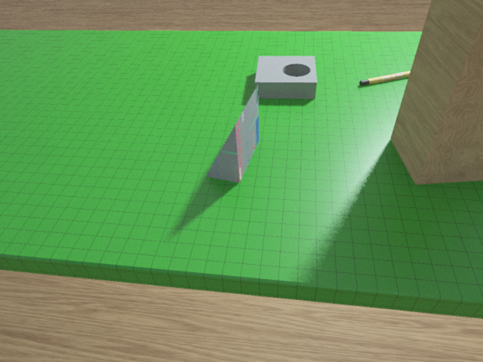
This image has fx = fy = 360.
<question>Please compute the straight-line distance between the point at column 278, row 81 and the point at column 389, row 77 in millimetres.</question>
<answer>173</answer>
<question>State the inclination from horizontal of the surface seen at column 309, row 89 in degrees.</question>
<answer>90</answer>
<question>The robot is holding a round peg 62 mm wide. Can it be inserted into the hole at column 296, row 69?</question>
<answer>no</answer>
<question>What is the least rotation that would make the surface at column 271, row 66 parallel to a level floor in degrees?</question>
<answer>0</answer>
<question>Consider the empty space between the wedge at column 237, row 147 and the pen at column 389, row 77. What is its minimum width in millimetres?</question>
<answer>197</answer>
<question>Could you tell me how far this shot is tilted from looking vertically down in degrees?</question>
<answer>46</answer>
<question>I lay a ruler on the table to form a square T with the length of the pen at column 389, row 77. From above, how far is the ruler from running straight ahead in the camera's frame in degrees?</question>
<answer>15</answer>
